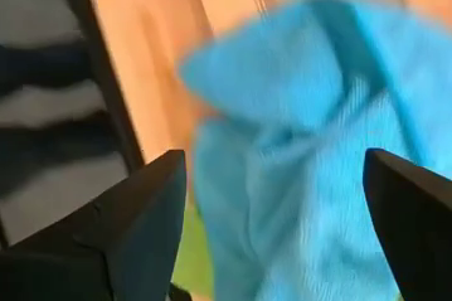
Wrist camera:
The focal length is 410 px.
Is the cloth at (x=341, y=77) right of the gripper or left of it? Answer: In the photo, the cloth at (x=341, y=77) is found to the right of the gripper.
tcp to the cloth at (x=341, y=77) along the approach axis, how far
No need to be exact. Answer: In the gripper's forward direction, the gap from the tips to the cloth at (x=341, y=77) measures 0.12 m.
